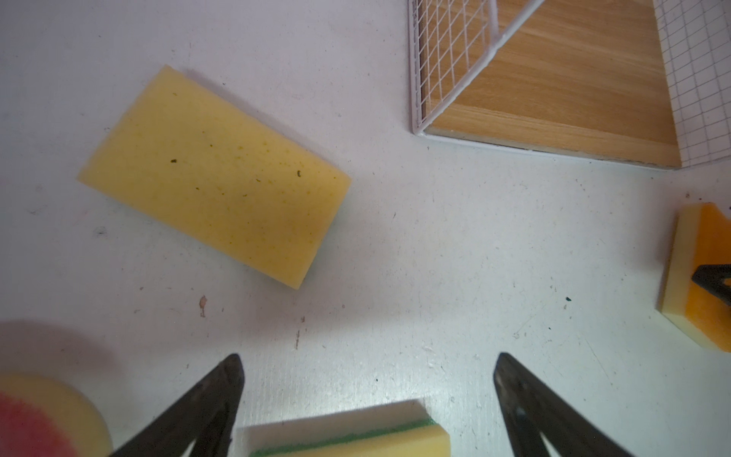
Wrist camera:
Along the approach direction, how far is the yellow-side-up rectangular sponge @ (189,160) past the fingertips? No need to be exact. About 3 in.
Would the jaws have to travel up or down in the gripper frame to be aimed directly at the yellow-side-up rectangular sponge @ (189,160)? Up.
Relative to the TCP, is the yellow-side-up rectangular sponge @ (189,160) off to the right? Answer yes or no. No.
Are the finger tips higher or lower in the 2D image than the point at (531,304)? Lower.
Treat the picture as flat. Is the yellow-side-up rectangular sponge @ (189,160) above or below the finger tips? Above.
